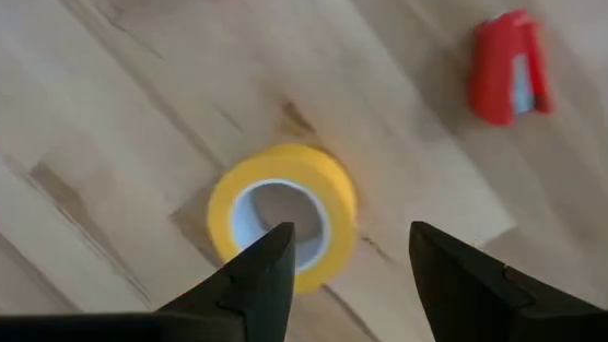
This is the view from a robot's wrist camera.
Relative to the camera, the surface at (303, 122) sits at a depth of 16 centimetres.
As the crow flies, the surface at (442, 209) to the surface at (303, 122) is 8 centimetres.
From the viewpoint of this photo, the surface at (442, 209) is 17 centimetres away.
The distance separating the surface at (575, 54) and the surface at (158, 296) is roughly 24 centimetres.
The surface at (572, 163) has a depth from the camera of 15 centimetres.
